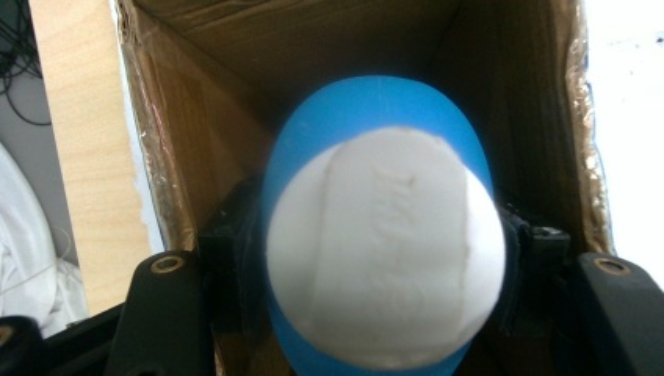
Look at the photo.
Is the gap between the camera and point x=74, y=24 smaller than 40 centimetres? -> Yes
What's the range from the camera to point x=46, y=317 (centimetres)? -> 99.1 centimetres
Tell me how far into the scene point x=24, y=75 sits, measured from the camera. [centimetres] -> 105.1 centimetres
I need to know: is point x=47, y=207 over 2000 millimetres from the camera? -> No
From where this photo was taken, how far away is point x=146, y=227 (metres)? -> 0.281 metres
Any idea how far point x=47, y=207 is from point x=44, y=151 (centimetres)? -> 17.7 centimetres
